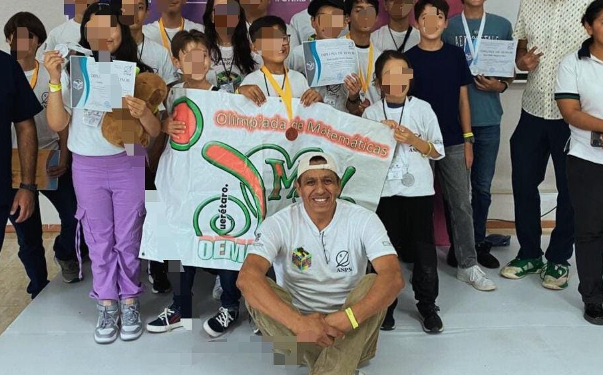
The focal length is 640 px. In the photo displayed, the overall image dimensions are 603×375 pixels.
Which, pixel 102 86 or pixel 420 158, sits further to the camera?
pixel 420 158

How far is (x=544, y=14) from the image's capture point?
3560 millimetres

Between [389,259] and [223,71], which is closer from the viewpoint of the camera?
[389,259]

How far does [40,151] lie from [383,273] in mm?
1955

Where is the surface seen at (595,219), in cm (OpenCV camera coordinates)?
(144, 16, 318)

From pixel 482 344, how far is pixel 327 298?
0.84 m

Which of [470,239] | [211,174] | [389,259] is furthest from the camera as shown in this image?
[470,239]

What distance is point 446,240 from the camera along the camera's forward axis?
439 cm

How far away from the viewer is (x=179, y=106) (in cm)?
299

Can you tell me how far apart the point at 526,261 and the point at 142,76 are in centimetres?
245

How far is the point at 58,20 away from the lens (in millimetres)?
4539

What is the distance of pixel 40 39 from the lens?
3.44 meters

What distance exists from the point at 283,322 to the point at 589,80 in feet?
6.11

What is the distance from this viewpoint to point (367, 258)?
2.69 meters

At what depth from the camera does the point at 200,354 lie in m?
2.89

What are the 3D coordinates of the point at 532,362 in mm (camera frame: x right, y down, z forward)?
(1005, 759, 2833)

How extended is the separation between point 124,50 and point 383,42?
159 cm

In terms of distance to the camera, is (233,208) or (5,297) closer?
(233,208)

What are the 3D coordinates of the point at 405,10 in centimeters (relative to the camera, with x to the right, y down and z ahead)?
(59, -101, 365)

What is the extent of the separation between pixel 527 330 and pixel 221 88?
191cm

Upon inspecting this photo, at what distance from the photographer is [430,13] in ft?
10.6

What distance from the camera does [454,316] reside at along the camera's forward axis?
130 inches

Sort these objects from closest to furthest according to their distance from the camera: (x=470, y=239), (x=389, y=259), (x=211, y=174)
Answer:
(x=389, y=259), (x=211, y=174), (x=470, y=239)
